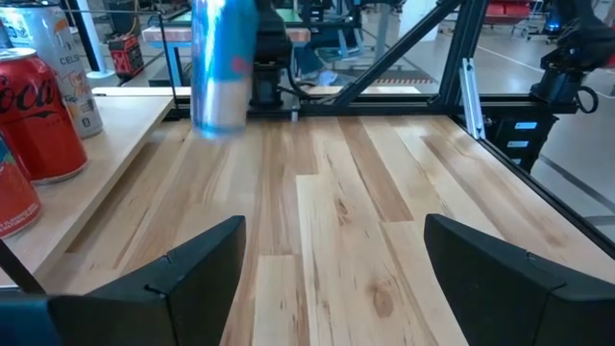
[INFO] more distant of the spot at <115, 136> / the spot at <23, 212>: The spot at <115, 136>.
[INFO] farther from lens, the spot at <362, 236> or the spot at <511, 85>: The spot at <511, 85>.
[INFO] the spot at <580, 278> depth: 6.2 centimetres.
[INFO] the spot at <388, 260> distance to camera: 30.9 centimetres.
